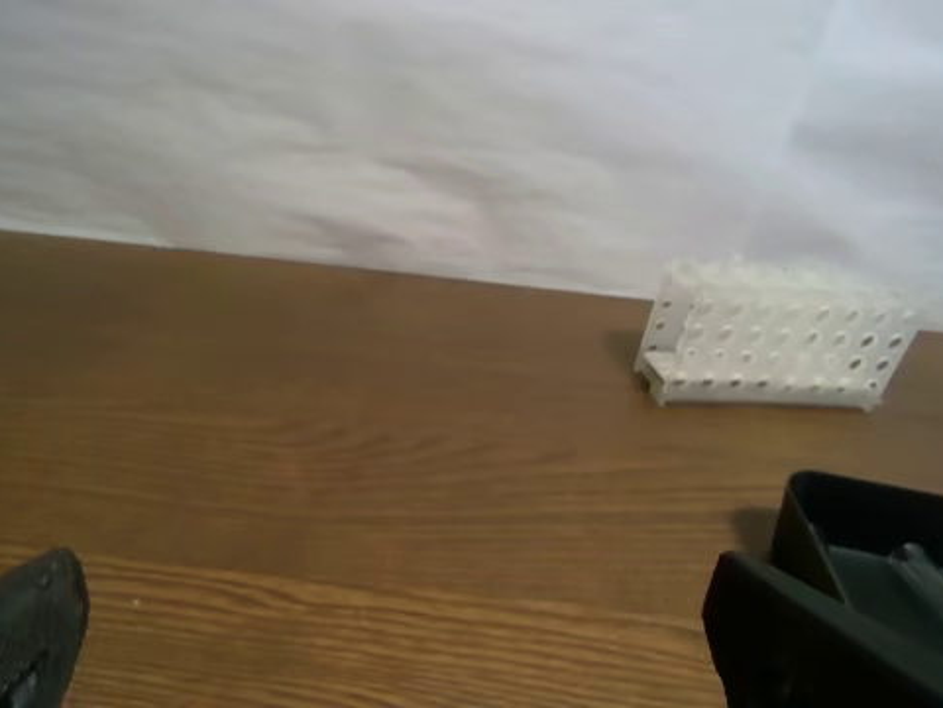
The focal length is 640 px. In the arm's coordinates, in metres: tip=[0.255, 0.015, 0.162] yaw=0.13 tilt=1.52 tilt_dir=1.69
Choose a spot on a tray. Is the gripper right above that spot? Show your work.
Tray: pixel (928, 551)
Going straight down, the gripper lands: below the image
Gap right in the image ≈ 0.300 m
Gap up in the image ≈ 0.186 m
Image right, in the arm's axes = (cos(yaw), sin(yaw)) = (cos(0.13), sin(0.13)) = (0.992, 0.130)
Image up, in the arm's axes = (-sin(yaw), cos(yaw)) = (-0.130, 0.992)
Move = gap right × image right + gap up × image up = 0.300 × (0.992, 0.130) + 0.186 × (-0.130, 0.992) = (0.273, 0.224) m
New position = tip + move = (0.255, 0.015) + (0.273, 0.224) = (0.528, 0.239) m
Length of the move = √(0.273² + 0.224²) = 0.353 m
Lined up (within 0.02 m)? 0.353 ≥ 0.02, so no
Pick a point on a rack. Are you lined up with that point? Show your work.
Rack: pixel (778, 337)
Going straight down, the gripper lands: below the image
Gap right in the image ≈ 0.272 m
Gap up in the image ≈ 0.332 m
Image right, in the arm's axes = (cos(yaw), sin(yaw)) = (cos(0.13), sin(0.13)) = (0.992, 0.130)
Image up, in the arm's axes = (-sin(yaw), cos(yaw)) = (-0.130, 0.992)
Move = gap right × image right + gap up × image up = 0.272 × (0.992, 0.130) + 0.332 × (-0.130, 0.992) = (0.227, 0.365) m
New position = tip + move = (0.255, 0.015) + (0.227, 0.365) = (0.482, 0.380) m
Length of the move = √(0.227² + 0.365²) = 0.430 m
Lined up (within 0.02 m)? 0.430 ≥ 0.02, so no
